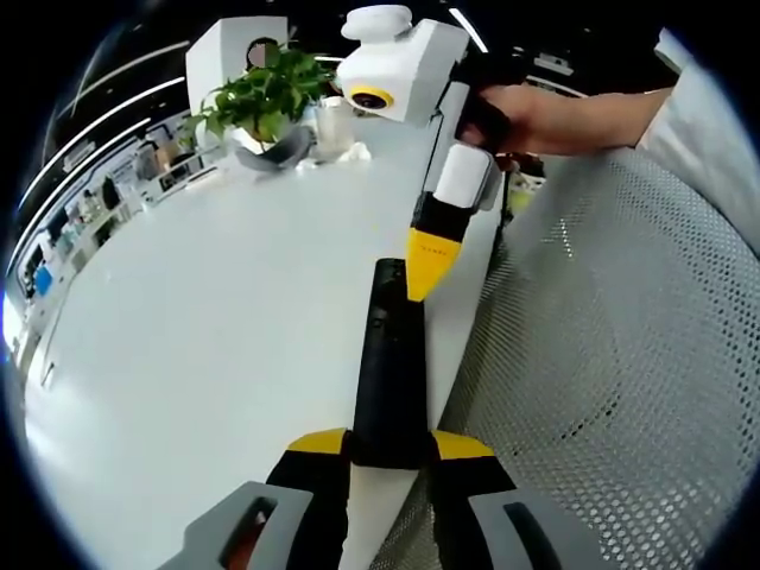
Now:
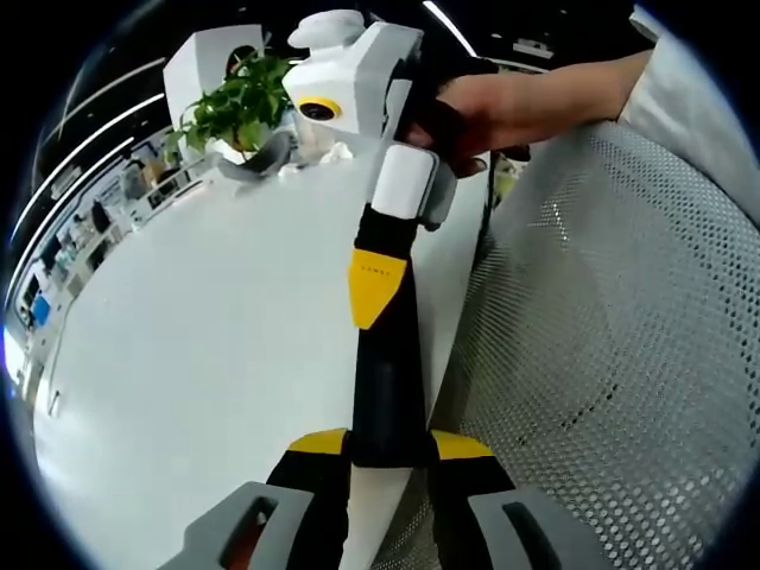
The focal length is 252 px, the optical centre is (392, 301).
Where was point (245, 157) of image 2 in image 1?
[263, 147]
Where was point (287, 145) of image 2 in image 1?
[307, 140]
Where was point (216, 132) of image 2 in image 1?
[237, 120]
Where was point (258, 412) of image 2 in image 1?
[262, 402]
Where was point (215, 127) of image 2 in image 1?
[236, 115]
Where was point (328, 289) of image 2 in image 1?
[342, 285]
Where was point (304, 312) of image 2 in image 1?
[316, 306]
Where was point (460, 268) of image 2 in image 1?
[473, 277]
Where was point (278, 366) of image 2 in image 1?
[286, 357]
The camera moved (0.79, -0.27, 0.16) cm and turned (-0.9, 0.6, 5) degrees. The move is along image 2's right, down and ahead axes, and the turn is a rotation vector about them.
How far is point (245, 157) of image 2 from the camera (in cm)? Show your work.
Match in image 1: (263, 147)
Lens distortion: too large to triangulate
Depth ≈ 45.1 cm
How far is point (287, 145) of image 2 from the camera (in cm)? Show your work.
Match in image 1: (307, 140)
Lens distortion: too large to triangulate
Depth ≈ 44.4 cm
